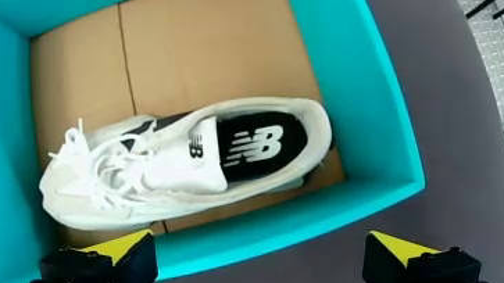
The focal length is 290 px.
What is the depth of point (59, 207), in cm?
22.3
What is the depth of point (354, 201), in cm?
20.3
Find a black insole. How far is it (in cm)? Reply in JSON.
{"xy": [258, 143], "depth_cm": 27.2}
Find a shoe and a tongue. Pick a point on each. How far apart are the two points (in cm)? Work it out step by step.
Shoe: at (147, 169), depth: about 21.0 cm
Tongue: at (183, 164), depth: about 20.3 cm
Gap in the image plane: about 3.2 cm
Depth gap = 21.0 - 20.3 = 0.7 cm
Distance = sqrt(gap in the image plane^2 + depth gap^2) = sqrt(3.2^2 + 0.7^2) = 3.3 cm
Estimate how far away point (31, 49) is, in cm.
29.4
